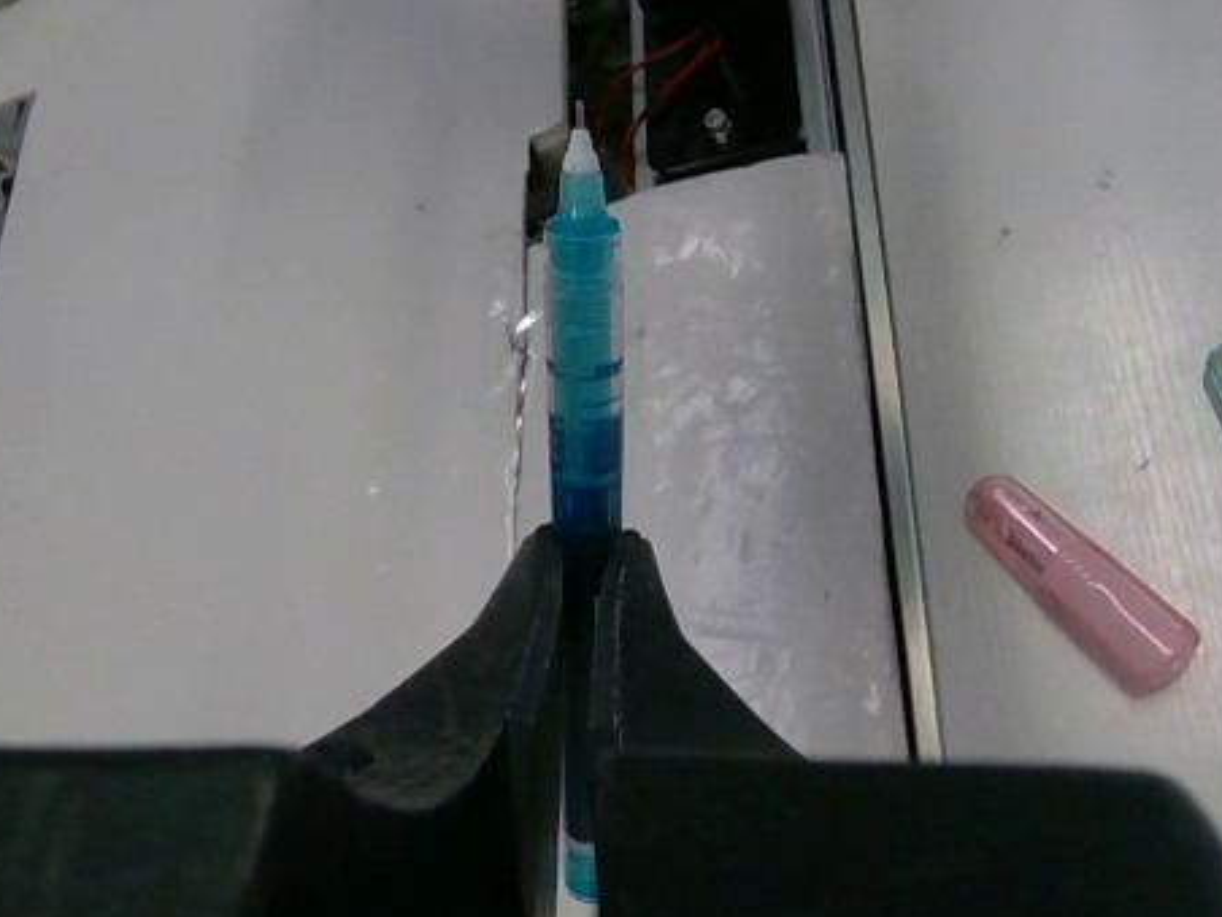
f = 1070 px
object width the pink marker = 3 cm
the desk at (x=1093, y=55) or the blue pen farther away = the desk
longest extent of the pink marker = 9 cm
